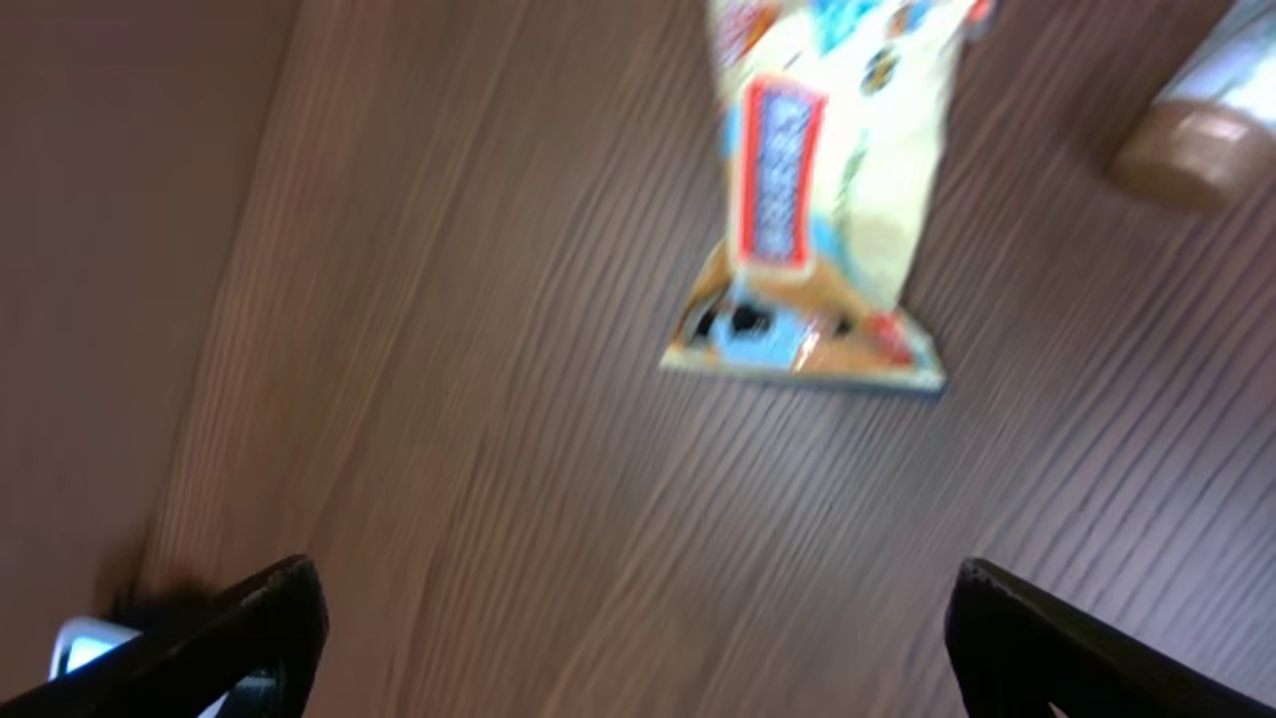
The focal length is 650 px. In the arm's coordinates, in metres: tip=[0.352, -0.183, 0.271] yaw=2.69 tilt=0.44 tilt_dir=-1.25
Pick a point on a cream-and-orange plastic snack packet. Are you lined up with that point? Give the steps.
Cream-and-orange plastic snack packet: pixel (834, 68)
Where the gripper would land: (785, 373)
Error right in the image: about 0.017 m
Error up in the image: about 0.154 m
Image right, in the arm's axes = (cos(yaw), sin(yaw)) = (cos(2.69), sin(2.69)) = (-0.900, 0.436)
Image up, in the arm's axes = (-sin(yaw), cos(yaw)) = (-0.436, -0.900)
Move = error right * image right + error up * image up = 0.017 * (-0.900, 0.436) + 0.154 * (-0.436, -0.900) = (-0.082, -0.131) m
Goal = tip + move = (0.352, -0.183) + (-0.082, -0.131) = (0.270, -0.314) m
Distance to move = sqrt((-0.082)^2 + (-0.131)^2) = 0.155 m
Lined up (within 0.02 m)? 0.155 >= 0.02, so no
